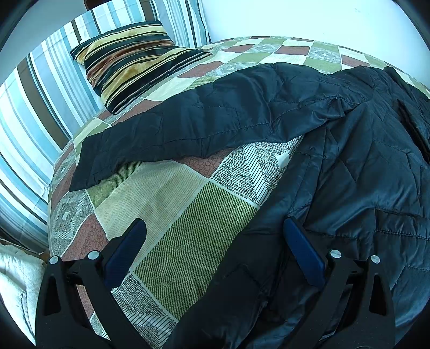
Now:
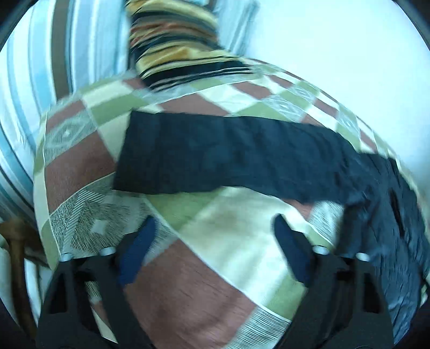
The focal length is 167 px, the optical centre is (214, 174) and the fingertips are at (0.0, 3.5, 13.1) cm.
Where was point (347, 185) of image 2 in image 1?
[286, 111]
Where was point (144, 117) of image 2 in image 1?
[93, 138]
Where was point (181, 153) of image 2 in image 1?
[106, 154]
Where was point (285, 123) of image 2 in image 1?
[208, 84]
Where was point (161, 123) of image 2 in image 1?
[101, 138]
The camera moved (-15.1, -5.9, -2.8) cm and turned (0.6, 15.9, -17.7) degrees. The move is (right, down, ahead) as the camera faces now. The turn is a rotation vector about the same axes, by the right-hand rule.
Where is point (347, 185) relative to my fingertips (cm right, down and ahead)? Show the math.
Match in image 1: (286, 111)
Lens distortion: too large to triangulate
Depth by eye ≈ 19.4 cm
Right of the camera ≈ 20.2 cm
Down from the camera ≈ 1.7 cm
Offset = (right, down, depth) - fingertips = (20.2, 1.7, 19.4) - (0.0, 3.5, 13.1) = (20.2, -1.8, 6.3) cm
Is that point where the fingertips would close? no
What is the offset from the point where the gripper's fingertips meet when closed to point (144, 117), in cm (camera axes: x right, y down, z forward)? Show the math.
Match in image 1: (93, 138)
Lens distortion: too large to triangulate
Depth by eye ≈ 20.2 cm
Right of the camera ≈ -9.4 cm
Down from the camera ≈ -7.6 cm
Offset = (right, down, depth) - fingertips = (-9.4, -7.6, 20.2) - (0.0, 3.5, 13.1) = (-9.4, -11.1, 7.1) cm
Is that point where the fingertips would close? no
